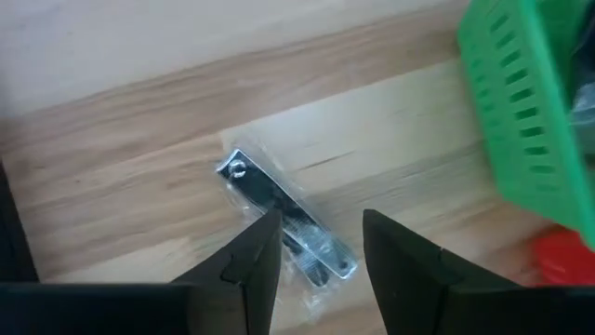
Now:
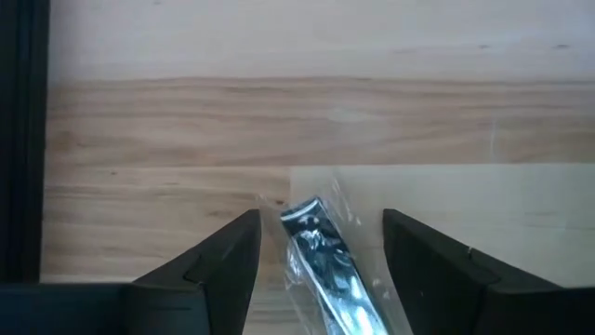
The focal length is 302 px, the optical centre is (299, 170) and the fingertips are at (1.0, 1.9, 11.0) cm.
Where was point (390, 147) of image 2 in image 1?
[284, 97]
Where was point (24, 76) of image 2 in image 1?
out of view
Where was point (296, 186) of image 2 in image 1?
[226, 145]
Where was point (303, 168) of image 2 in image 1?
[228, 130]
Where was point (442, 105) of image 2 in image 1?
[312, 57]
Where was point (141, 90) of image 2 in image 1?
[80, 107]
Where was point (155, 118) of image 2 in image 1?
[99, 127]
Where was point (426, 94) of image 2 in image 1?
[299, 52]
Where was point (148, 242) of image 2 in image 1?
[126, 224]
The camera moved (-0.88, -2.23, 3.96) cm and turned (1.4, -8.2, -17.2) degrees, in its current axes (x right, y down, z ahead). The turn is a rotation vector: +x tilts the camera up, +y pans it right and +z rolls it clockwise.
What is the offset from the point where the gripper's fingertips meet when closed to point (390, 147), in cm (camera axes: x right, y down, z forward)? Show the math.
In image 1: (284, 97)
Lens distortion: small
Corrected for the turn = (284, 97) rotated by (-1.4, 8.2, 17.2) degrees = (348, 109)
Shift in x = 348 - 390 = -42 px
Pixels from centre = 348 - 299 = 49 px
Depth = (focal length * move right - pixels from centre * move ahead) / shift = (302 * (-0.88) - 49 * 3.96) / (-42) = (-265.76 - 194.04) / (-42) = -459.8 / (-42) = 10.9 cm
Right of the camera = (x - centre x) * depth / focal length = (390 - 299) * 10.9 / 302 = 3.3 cm
Down from the camera = (y - centre y) * depth / focal length = (147 - 170) * 10.9 / 302 = -0.8 cm
Offset = (right, down, depth) - fingertips = (3.3, -0.8, 10.9) - (1.0, 1.9, 11.0) = (2.3, -2.7, -0.1) cm
Between the fingers? no
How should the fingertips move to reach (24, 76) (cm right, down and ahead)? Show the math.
In image 1: out of view, so can't triangulate
Estimated depth ≈ 12.4 cm
Right of the camera = (x - centre x) * depth / focal length = (24 - 299) * 12.4 / 302 = -11.3 cm
Down from the camera = (y - centre y) * depth / focal length = (76 - 170) * 12.4 / 302 = -3.9 cm
Offset = (right, down, depth) - fingertips = (-11.3, -3.9, 12.4) - (1.0, 1.9, 11.0) = (-12.3, -5.8, 1.4) cm
Between the fingers? no
